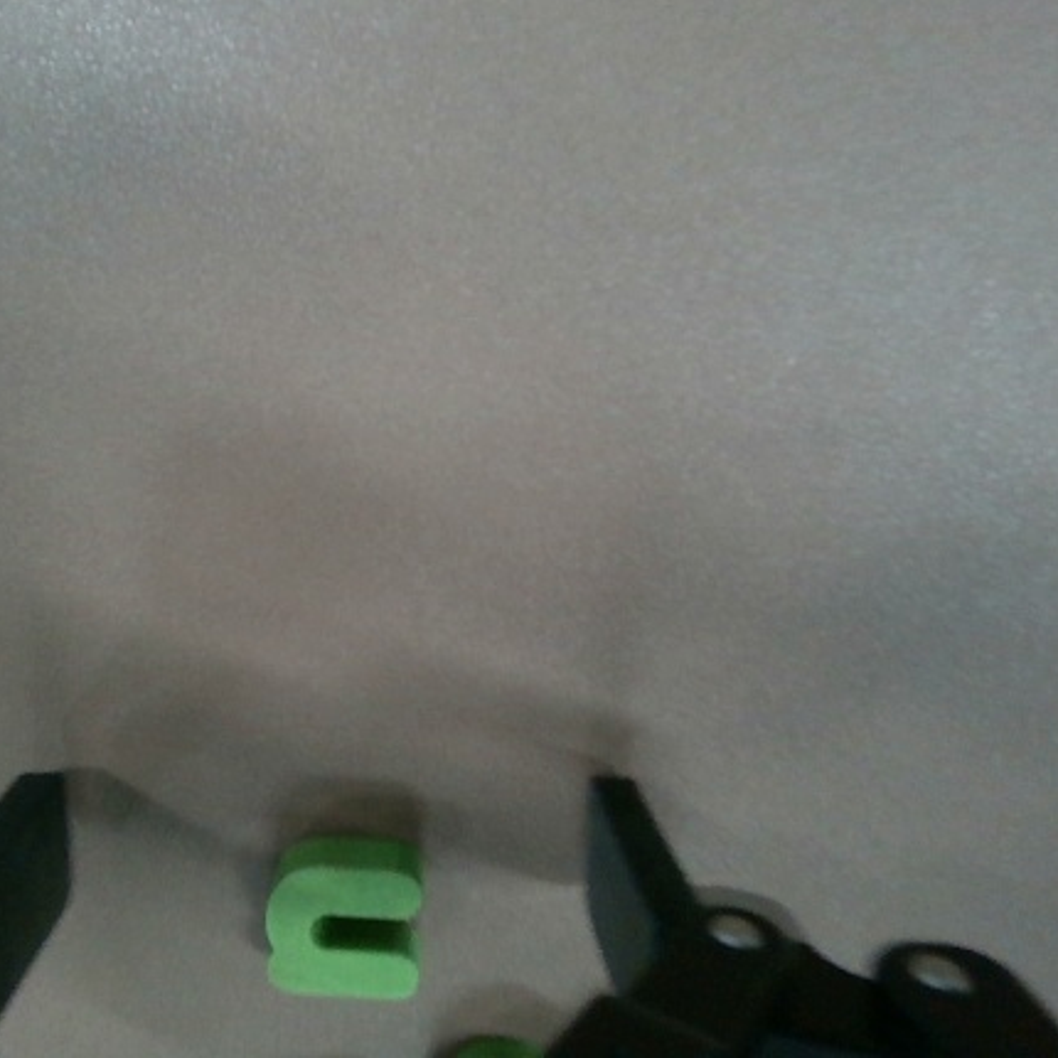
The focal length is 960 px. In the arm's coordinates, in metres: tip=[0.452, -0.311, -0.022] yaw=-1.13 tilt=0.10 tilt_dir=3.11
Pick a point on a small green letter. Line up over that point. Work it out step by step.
Small green letter: at (348, 891)
Where the gripper would land: (326, 838)
Gap right in the picture ≈ 0.005 m
Gap up in the picture ≈ 0.002 m
Picture right, in the arm's axes = (cos(yaw), sin(yaw)) = (cos(-1.13), sin(-1.13)) = (0.427, -0.904)
Picture up, in the arm's axes = (-sin(yaw), cos(yaw)) = (0.904, 0.427)
Move = gap right × picture right + gap up × picture up = 0.005 × (0.427, -0.904) + 0.002 × (0.904, 0.427) = (0.004, -0.004) m
Target = tip + move = (0.452, -0.311) + (0.004, -0.004) = (0.456, -0.315) m
Length of the move = √(0.004² + (-0.004)²) = 0.006 m
Lined up before the move (within 0.02 m)? 0.006 < 0.02, so yes
